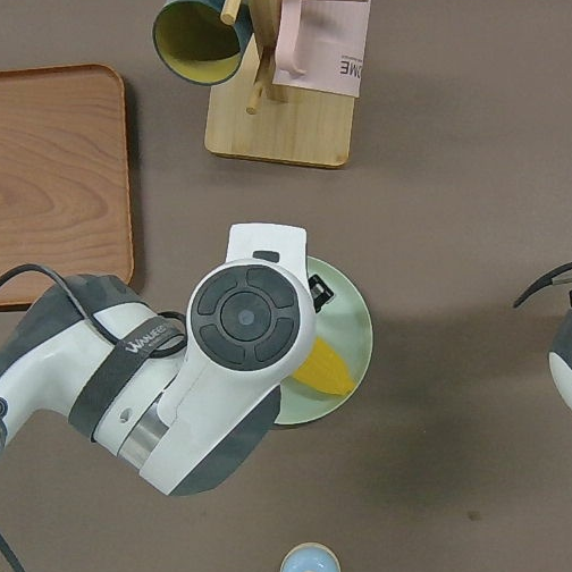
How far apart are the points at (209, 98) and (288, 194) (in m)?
0.141
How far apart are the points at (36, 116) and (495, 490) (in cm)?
65.5
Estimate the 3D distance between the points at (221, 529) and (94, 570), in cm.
14.1
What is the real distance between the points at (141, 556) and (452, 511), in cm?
33.8
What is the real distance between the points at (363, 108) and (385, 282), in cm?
20.0
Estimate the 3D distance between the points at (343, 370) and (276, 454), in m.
0.120
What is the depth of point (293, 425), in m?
0.843
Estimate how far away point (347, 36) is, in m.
0.685
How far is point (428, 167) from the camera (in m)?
0.875
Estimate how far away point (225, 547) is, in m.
0.836
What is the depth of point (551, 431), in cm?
84.3
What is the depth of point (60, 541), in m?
0.834
